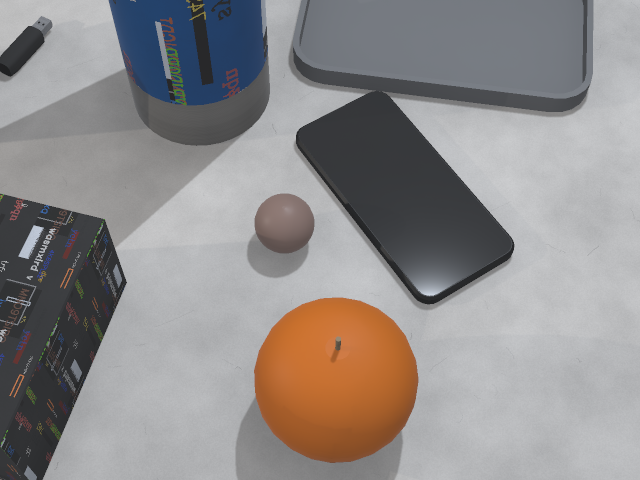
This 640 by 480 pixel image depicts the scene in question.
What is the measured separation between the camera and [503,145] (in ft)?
1.971

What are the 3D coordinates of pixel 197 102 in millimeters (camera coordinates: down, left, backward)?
(-80, 72, -562)

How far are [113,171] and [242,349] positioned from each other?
0.475 ft

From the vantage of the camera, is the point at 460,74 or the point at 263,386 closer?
the point at 263,386

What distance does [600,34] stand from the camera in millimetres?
648

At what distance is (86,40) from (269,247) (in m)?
0.211

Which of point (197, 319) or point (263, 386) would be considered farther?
point (197, 319)

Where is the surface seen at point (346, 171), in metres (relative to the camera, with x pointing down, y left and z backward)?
(-0.041, -0.016, -0.580)

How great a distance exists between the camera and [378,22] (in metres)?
0.648

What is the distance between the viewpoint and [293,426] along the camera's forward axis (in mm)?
450

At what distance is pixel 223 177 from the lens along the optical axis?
23.09 inches

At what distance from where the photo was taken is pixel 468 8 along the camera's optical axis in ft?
2.149

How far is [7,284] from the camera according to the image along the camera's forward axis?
469 millimetres

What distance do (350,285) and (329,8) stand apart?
0.212 m

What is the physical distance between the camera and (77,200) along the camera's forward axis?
1.893 feet

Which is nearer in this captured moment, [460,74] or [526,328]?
[526,328]

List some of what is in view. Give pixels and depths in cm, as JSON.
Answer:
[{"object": "ball", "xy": [284, 223], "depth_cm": 53.3}]

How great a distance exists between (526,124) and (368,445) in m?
0.254
